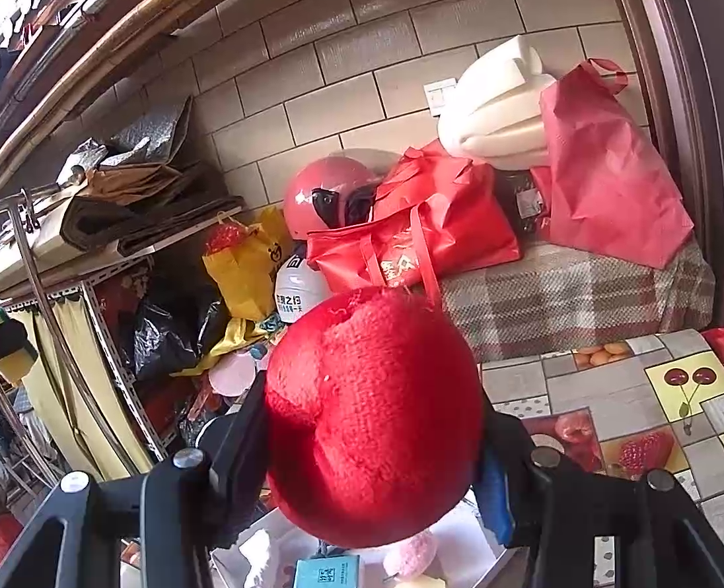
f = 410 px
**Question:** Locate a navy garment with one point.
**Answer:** I can't see the navy garment here.

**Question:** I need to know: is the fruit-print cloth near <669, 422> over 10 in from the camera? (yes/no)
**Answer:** yes

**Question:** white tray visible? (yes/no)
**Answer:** yes

